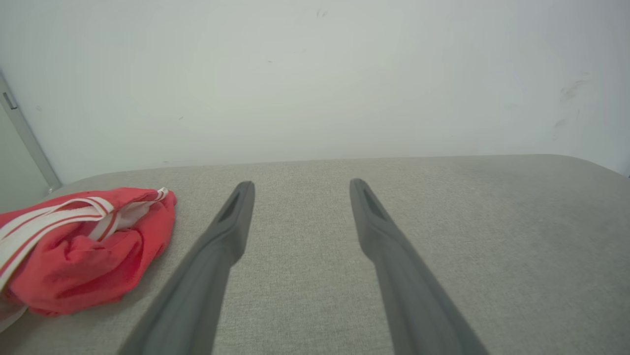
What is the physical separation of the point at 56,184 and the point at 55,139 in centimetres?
12.5

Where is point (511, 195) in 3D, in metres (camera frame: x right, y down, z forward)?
(0.295, 0.037, 0.351)

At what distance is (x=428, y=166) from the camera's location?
1.425ft

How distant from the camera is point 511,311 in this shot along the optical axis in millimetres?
201

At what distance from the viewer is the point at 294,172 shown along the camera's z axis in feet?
1.335

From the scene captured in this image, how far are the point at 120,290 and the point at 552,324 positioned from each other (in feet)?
1.176

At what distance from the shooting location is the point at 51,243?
0.525ft

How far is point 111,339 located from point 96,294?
0.136 feet

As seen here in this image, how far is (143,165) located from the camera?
0.595 m

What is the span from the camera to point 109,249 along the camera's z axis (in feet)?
0.583

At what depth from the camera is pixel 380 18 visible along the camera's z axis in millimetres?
495

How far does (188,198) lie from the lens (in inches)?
13.23

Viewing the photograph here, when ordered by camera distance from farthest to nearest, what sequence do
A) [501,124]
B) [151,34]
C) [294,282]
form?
1. [501,124]
2. [151,34]
3. [294,282]

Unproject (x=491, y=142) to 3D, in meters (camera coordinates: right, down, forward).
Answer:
(0.512, -0.083, 0.683)

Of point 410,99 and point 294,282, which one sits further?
point 410,99

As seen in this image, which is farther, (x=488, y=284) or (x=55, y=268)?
(x=488, y=284)

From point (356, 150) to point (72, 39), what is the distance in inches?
25.57

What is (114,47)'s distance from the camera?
0.463m

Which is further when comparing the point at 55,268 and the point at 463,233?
the point at 463,233

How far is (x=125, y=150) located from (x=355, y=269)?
616 mm

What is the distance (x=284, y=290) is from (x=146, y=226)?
6.20 inches

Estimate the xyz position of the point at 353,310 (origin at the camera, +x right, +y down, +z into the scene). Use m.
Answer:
(0.033, 0.117, 0.201)

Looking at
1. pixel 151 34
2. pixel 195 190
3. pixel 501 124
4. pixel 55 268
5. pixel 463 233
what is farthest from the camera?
pixel 501 124
